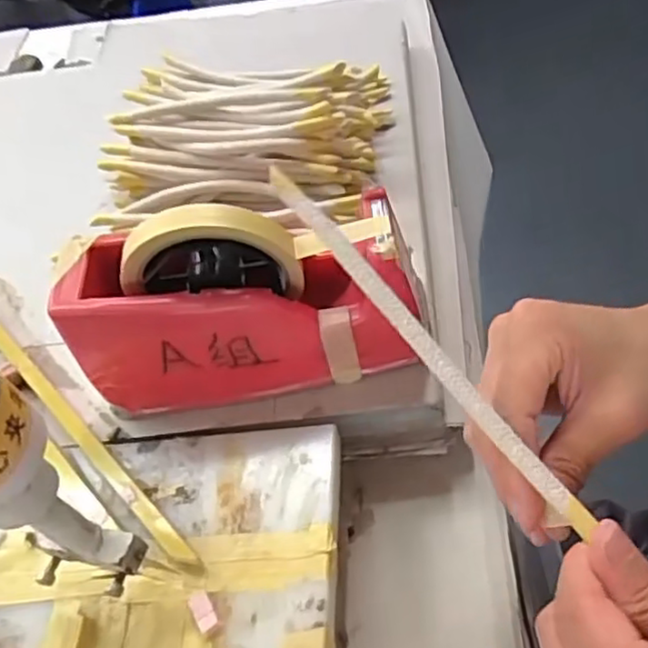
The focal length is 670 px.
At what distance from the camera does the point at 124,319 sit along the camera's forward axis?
380 millimetres

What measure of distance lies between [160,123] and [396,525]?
0.351 m

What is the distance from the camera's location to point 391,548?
1.368 feet

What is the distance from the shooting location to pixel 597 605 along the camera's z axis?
0.213 meters

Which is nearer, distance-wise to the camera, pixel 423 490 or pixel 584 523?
pixel 584 523

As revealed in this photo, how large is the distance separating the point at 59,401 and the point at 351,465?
0.625 ft

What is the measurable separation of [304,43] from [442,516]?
0.556 metres

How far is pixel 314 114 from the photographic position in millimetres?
491

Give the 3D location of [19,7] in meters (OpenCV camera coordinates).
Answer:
(-0.969, -1.029, 2.438)

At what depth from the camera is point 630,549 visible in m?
0.223

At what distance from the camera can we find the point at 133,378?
0.409 m

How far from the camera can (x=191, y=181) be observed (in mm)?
532

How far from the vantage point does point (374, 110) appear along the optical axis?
581 mm

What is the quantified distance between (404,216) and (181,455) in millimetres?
232

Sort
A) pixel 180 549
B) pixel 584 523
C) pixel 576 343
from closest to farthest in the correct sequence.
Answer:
pixel 584 523 → pixel 576 343 → pixel 180 549

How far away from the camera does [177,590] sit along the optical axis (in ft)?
1.196

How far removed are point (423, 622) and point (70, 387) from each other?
0.271m

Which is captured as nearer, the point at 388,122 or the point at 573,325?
the point at 573,325

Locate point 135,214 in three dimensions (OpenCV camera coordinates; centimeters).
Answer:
(-13.5, -8.0, 53.4)

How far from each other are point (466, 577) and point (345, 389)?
137mm

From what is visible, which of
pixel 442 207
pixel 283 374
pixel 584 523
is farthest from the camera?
pixel 442 207

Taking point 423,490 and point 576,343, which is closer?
point 576,343

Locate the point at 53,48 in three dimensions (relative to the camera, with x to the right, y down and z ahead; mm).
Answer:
(-315, -328, 884)
